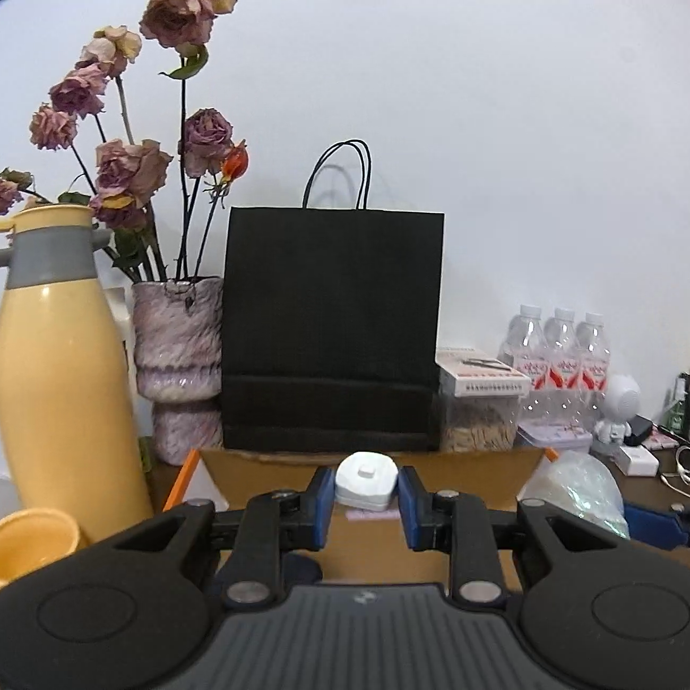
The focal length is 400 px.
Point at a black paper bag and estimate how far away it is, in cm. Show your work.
Position in the image: (331, 329)
Opposite edges: (223, 293), (438, 298)
Apparent span = √((438 - 223)² + (298 - 293)²) = 215 px
Actual span ≈ 24.7 cm
Depth = focal length × actual span / apparent span = 400 × 24.7 / 215 = 46.0 cm
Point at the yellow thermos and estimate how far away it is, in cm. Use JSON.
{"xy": [52, 372], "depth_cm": 22.9}
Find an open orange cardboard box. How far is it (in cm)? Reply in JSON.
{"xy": [472, 465], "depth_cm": 34.6}
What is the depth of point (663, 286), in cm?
57.0
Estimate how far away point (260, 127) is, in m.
0.455
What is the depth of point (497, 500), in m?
0.369
